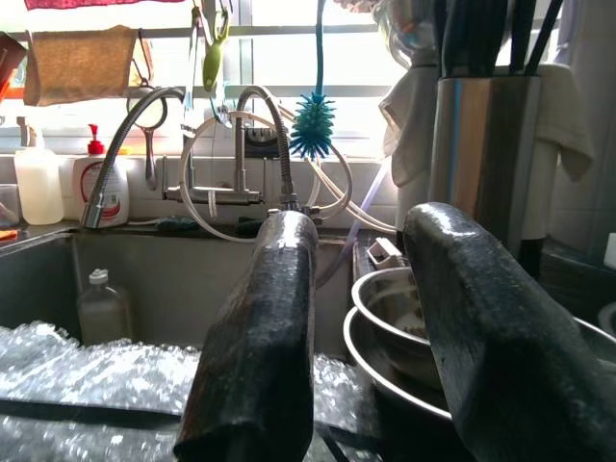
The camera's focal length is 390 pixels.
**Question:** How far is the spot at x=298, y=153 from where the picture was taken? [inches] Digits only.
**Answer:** 20.6

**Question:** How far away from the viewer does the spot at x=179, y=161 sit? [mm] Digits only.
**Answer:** 703

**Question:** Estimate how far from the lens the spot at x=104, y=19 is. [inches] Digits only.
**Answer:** 27.8

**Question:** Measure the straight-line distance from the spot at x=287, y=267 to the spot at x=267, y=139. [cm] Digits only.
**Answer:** 66.6

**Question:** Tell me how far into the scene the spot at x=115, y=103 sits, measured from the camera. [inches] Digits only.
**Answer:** 29.3

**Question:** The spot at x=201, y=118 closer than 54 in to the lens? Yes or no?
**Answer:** yes

